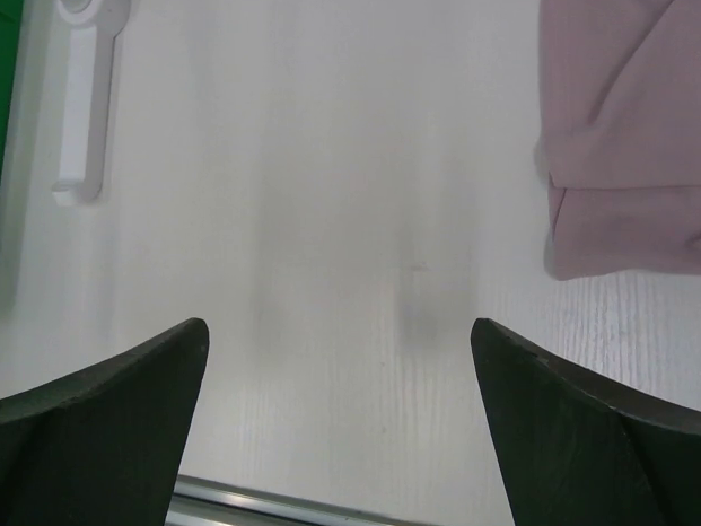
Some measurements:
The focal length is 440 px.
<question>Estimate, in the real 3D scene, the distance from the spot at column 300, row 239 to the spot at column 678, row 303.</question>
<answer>24.8 cm</answer>
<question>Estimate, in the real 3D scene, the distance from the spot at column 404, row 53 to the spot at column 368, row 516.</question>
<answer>33.1 cm</answer>
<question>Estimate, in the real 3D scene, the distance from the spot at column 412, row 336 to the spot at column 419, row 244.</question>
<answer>6.4 cm</answer>
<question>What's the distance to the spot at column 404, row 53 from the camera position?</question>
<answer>32.2 cm</answer>
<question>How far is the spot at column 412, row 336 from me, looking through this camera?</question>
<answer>30.4 cm</answer>
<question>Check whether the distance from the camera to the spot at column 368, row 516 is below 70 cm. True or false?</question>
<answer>True</answer>
